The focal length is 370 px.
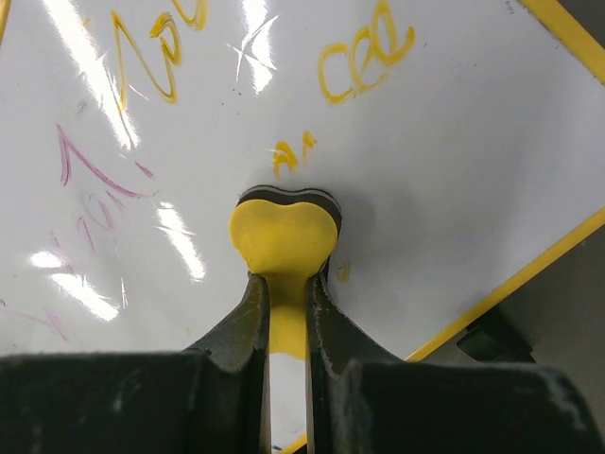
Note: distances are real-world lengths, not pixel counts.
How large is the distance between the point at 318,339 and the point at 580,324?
0.13 metres

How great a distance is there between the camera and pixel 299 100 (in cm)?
12.5

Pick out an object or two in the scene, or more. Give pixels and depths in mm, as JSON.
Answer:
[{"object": "yellow heart-shaped eraser", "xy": [284, 233], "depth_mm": 131}]

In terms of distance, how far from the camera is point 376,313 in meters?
0.17

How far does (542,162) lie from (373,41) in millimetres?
72

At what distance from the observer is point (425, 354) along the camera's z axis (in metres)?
0.17

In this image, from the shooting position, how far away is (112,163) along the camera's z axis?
14.5 cm

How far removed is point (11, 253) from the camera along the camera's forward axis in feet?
0.57

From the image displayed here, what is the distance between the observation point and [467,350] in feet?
0.55

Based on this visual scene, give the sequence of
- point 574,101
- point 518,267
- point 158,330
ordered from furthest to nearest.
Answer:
point 158,330, point 518,267, point 574,101

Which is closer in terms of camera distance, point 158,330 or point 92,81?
point 92,81

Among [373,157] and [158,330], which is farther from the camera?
[158,330]

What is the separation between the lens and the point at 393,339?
0.17 meters

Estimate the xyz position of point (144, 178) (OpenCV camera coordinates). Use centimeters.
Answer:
(-6.3, -2.1, 14.7)

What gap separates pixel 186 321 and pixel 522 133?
16.4 centimetres

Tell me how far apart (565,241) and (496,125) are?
56mm

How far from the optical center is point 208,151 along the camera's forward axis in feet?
0.45

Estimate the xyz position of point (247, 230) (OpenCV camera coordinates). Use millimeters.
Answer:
(-20, 0, 131)
